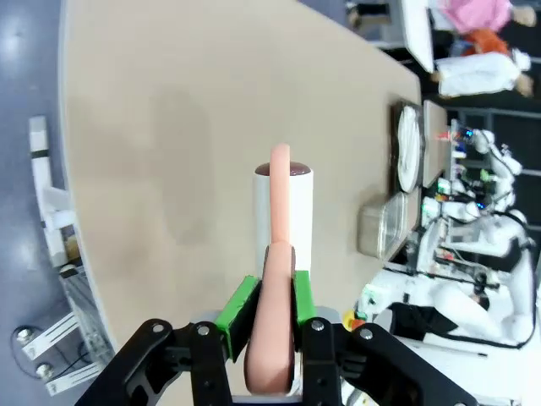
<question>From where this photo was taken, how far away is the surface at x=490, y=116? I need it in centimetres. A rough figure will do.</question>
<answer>About 397 cm</answer>
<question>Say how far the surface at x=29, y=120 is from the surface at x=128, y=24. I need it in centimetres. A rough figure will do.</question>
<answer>About 82 cm</answer>
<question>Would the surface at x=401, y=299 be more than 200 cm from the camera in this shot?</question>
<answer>No</answer>
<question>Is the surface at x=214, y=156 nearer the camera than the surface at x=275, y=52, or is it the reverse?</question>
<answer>The surface at x=214, y=156</answer>
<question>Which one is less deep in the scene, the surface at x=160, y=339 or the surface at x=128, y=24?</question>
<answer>The surface at x=160, y=339</answer>
